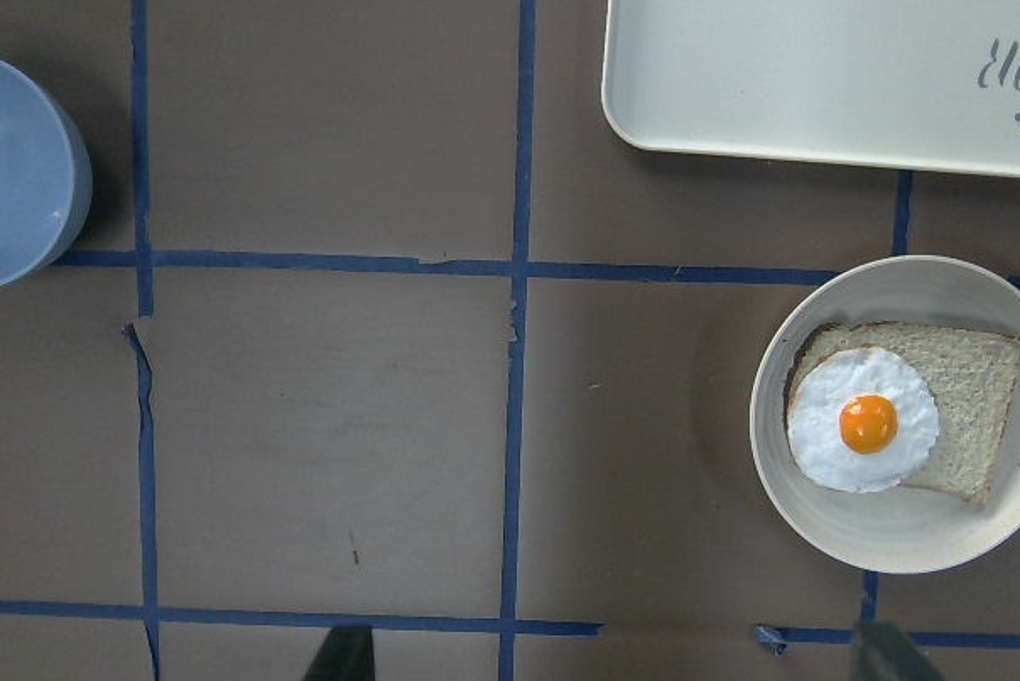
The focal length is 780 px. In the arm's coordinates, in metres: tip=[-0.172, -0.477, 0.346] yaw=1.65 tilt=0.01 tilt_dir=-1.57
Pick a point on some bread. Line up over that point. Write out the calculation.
Bread: pixel (970, 369)
Spot straight below the gripper: (570, 394)
Gap right in the picture ≈ 0.248 m
Gap up in the picture ≈ 0.016 m
Picture right, in the arm's axes = (cos(yaw), sin(yaw)) = (cos(1.65), sin(1.65)) = (-0.079, 0.997)
Picture up, in the arm's axes = (-sin(yaw), cos(yaw)) = (-0.997, -0.079)
Move = gap right × picture right + gap up × picture up = 0.248 × (-0.079, 0.997) + 0.016 × (-0.997, -0.079) = (-0.036, 0.246) m
New position = tip + move = (-0.172, -0.477) + (-0.036, 0.246) = (-0.208, -0.231) m
Length of the move = √((-0.036)² + 0.246²) = 0.249 m
Lined up before moving (within 0.02 m)? 0.249 ≥ 0.02, so no
